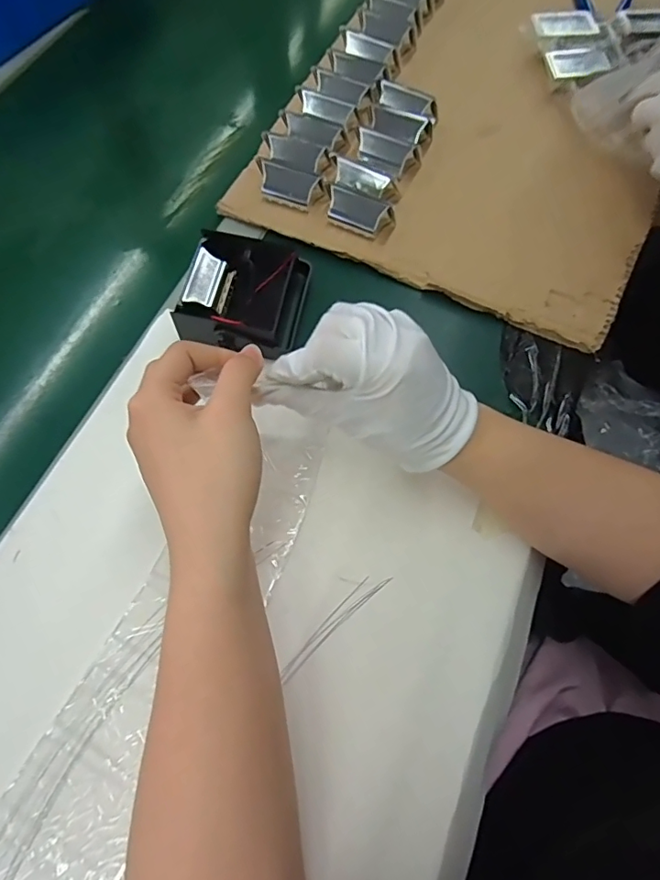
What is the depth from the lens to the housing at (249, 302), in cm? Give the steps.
Edge pixels: (184, 281), (302, 308)
Physical size across the line of sight ≈ 9.5 cm
Size in pixels = √((302 − 184)² + (308 − 281)²) = 121 px
Focal length ≈ 510 px
Depth = focal length × physical size / size in pixels = 510 × 9.5 / 121 = 40.0 cm
